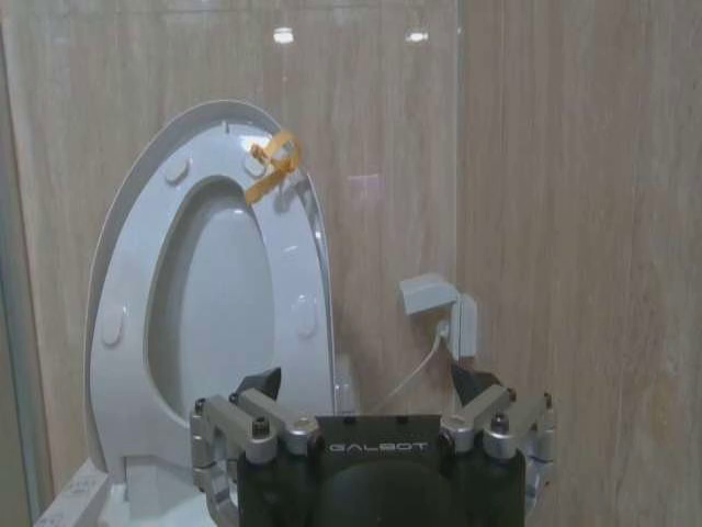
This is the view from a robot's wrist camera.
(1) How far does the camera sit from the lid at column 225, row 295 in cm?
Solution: Approximately 60.1cm
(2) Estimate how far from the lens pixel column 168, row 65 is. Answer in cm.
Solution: Approximately 82.8cm
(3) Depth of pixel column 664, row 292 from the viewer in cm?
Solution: Approximately 30.9cm
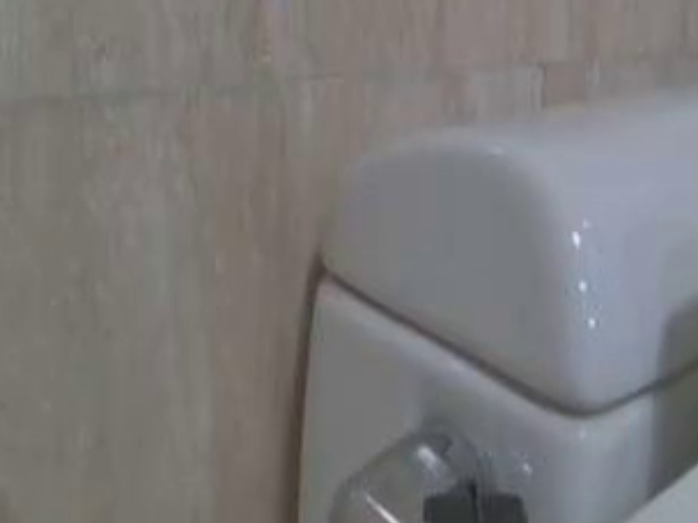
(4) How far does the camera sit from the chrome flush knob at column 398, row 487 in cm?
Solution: Approximately 25.5cm
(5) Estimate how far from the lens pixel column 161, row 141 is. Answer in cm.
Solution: Approximately 31.8cm
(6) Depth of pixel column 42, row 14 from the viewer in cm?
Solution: Approximately 28.4cm
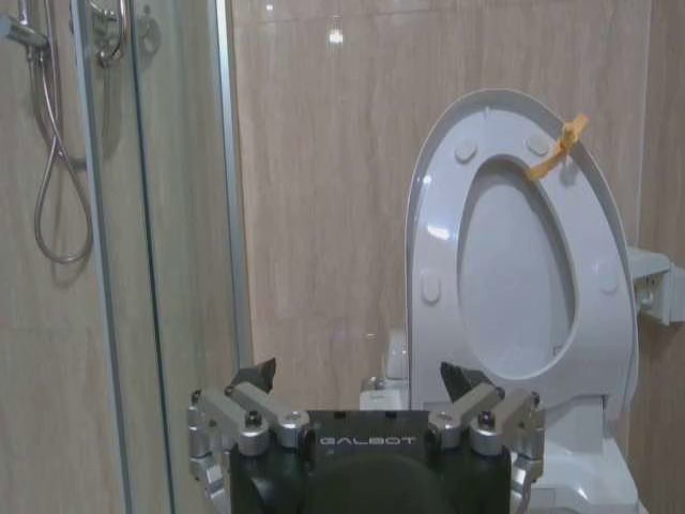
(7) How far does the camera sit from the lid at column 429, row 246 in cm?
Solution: Approximately 61.7cm
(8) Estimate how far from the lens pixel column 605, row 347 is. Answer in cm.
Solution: Approximately 58.1cm
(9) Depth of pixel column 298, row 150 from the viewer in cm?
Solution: Approximately 92.5cm
